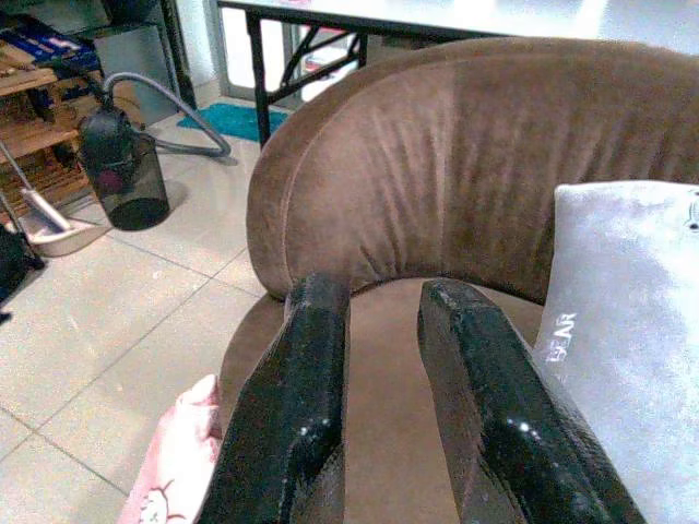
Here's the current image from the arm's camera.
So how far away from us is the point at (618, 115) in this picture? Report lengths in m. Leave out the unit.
0.597

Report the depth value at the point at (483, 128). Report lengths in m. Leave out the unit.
0.651

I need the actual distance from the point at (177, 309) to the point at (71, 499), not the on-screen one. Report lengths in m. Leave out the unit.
0.480

